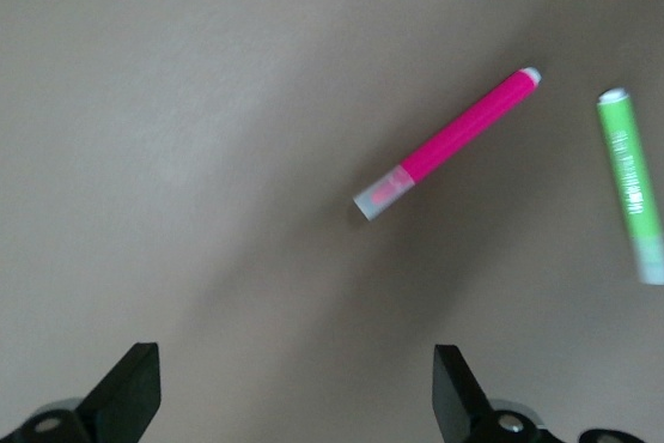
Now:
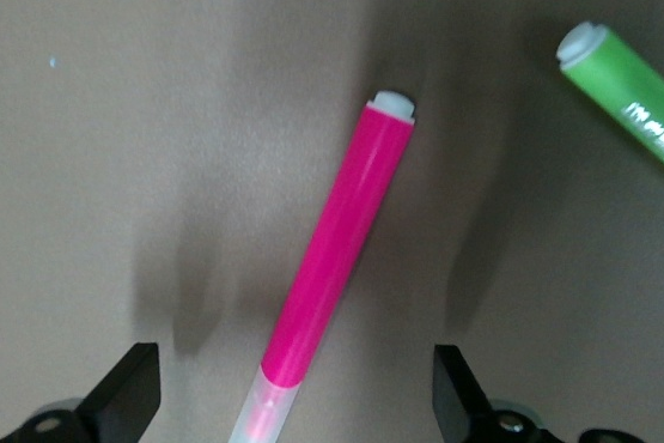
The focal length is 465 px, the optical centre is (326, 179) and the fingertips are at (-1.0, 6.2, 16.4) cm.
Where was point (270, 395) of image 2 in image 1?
[400, 180]
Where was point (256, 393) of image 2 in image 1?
[391, 177]
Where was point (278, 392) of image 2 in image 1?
[406, 179]
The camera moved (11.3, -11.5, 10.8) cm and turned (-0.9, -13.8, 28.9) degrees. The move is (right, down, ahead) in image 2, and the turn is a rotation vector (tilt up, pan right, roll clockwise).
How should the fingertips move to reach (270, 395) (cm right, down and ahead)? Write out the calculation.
Match in image 1: (400, 180)
Lens distortion: small
With the camera's turn undone = (400, 180) rotated by (0.9, 13.8, -28.9) degrees = (505, 105)
Shift in y = 105 - 395 = -290 px
Pixels from centre = 105 - 179 = -74 px
Depth = (focal length × move down - pixels from centre × move ahead) / shift = (465 × (-11.5) - (-74) × 10.8) / (-290) = (-5347.5 - (-799.2)) / (-290) = -4548.3 / (-290) = 15.7 cm
Right of the camera = (x - centre x) × depth / focal length = (270 - 326) × 15.7 / 465 = -1.9 cm
Down from the camera = (y - centre y) × depth / focal length = (395 - 179) × 15.7 / 465 = 7.3 cm
From the fingertips = (right, down, depth) - fingertips = (-1.9, 7.3, 15.7) - (-1.0, 6.2, 16.4) = (-0.9, 1.1, -0.7) cm
Between the fingers? maybe
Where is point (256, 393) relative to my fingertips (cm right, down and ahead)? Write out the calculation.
Match in image 1: (391, 177)
Lens distortion: small
With the camera's turn undone = (391, 177) rotated by (0.9, 13.8, -28.9) degrees = (495, 107)
Shift in y = 107 - 393 = -286 px
Pixels from centre = 107 - 179 = -72 px
Depth = (focal length × move down - pixels from centre × move ahead) / shift = (465 × (-11.5) - (-72) × 10.8) / (-286) = (-5347.5 - (-777.6)) / (-286) = -4569.9 / (-286) = 16.0 cm
Right of the camera = (x - centre x) × depth / focal length = (256 - 326) × 16.0 / 465 = -2.4 cm
Down from the camera = (y - centre y) × depth / focal length = (393 - 179) × 16.0 / 465 = 7.4 cm
From the fingertips = (right, down, depth) - fingertips = (-2.4, 7.4, 16.0) - (-1.0, 6.2, 16.4) = (-1.4, 1.2, -0.4) cm
Between the fingers? maybe
